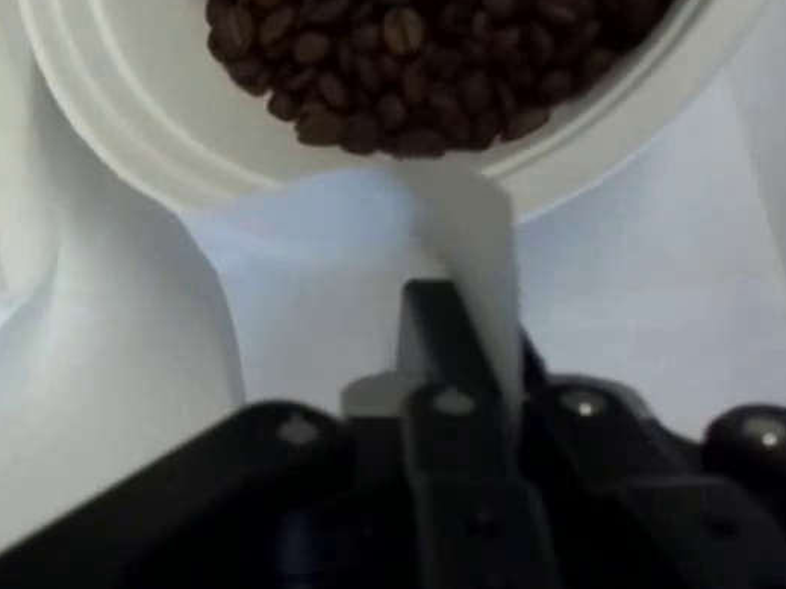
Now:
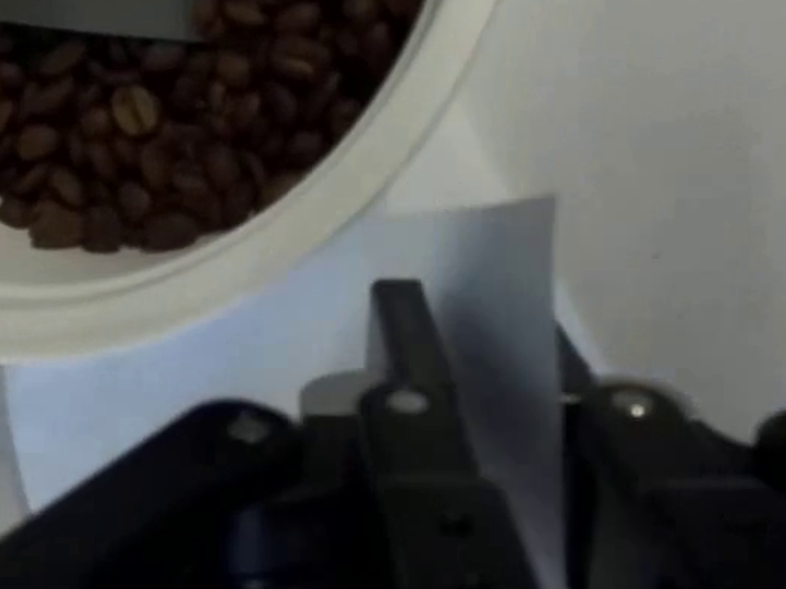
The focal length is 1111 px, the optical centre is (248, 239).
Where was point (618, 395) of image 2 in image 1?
on the gripper
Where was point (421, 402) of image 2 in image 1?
on the gripper
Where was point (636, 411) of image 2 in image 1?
on the gripper
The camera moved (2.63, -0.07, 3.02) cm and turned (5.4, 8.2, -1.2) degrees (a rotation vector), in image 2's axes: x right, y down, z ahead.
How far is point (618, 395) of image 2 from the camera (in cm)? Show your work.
Match in image 1: it moves with the camera, so can't triangulate
Estimated depth ~ 12.9 cm
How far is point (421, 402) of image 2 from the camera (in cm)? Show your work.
Match in image 1: it moves with the camera, so can't triangulate
Estimated depth ~ 12.7 cm
